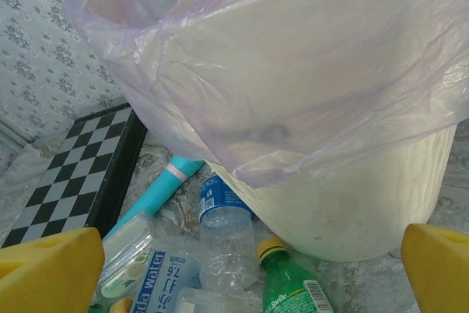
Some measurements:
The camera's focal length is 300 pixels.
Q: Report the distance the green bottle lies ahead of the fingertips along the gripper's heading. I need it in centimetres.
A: 10.7 cm.
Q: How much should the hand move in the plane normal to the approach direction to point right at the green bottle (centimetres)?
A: 3.7 cm right, 16.9 cm down.
